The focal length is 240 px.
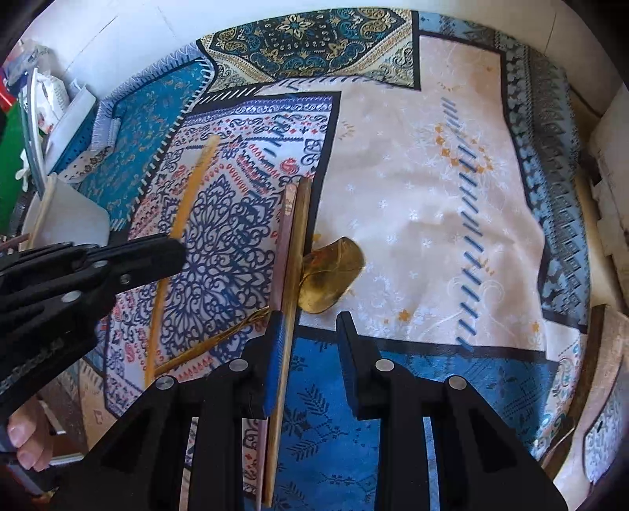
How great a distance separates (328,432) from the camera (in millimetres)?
114

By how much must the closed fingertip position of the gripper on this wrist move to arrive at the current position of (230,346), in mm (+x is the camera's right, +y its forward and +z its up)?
(-48, 8, -17)

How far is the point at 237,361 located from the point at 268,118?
19.1 cm

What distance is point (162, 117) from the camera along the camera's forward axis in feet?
0.751

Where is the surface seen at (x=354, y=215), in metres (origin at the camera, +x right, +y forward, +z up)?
(0.028, 0.142, 0.026)

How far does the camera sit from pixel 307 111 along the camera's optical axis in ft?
0.585

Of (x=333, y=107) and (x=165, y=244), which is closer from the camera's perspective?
(x=165, y=244)

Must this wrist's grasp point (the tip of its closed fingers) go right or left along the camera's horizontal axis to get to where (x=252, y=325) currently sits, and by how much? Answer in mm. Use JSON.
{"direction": "left", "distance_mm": 34}

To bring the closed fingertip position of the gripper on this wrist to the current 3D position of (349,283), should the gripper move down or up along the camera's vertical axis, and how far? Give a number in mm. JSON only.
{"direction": "up", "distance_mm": 24}

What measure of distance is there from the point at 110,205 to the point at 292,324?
24.6 centimetres

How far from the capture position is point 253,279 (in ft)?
0.480

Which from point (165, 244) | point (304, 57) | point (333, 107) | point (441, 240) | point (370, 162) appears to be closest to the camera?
point (165, 244)

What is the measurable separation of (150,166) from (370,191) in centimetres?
21.8

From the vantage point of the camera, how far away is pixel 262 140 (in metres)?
0.175

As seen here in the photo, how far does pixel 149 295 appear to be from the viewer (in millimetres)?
160

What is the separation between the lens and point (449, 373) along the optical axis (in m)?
0.110

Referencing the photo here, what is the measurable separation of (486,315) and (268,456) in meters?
0.158

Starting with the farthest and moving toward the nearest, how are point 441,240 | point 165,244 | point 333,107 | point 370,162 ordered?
point 333,107 → point 370,162 → point 441,240 → point 165,244

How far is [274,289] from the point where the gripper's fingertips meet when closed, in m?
0.030

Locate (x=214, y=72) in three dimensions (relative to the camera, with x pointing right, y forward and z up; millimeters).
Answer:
(-120, 228, 242)

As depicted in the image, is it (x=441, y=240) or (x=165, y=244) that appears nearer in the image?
(x=165, y=244)

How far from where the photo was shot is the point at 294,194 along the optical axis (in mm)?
148

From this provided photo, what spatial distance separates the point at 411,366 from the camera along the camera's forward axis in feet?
0.379

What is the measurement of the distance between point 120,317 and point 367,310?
0.200 meters

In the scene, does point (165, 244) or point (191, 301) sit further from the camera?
point (191, 301)

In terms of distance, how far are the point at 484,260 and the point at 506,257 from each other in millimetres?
18

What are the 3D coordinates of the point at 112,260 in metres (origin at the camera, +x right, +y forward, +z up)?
(-0.082, 0.078, 0.000)
